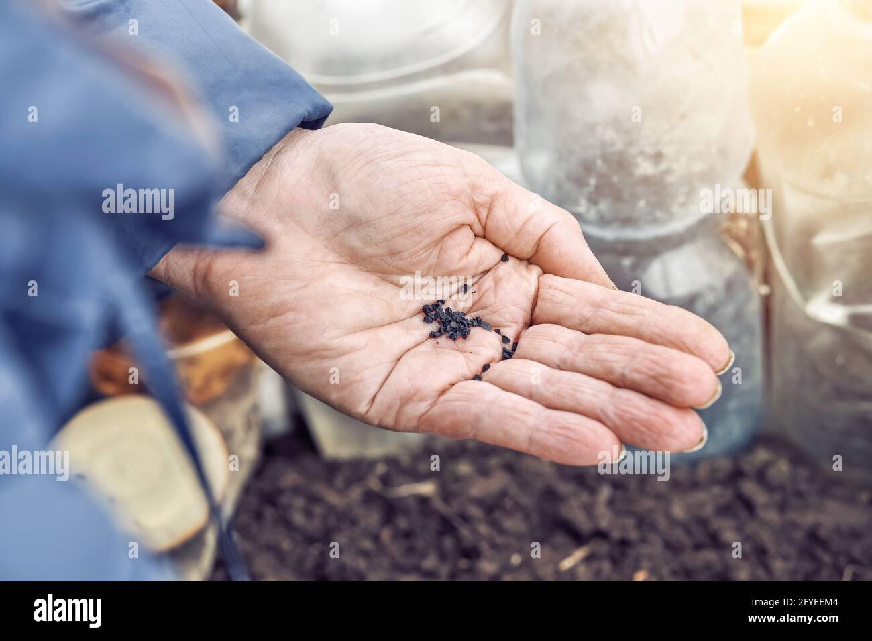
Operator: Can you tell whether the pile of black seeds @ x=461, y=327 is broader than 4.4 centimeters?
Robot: no
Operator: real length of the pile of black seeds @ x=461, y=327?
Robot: 3.4 centimeters
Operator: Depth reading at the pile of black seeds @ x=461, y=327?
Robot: 40.4 centimeters
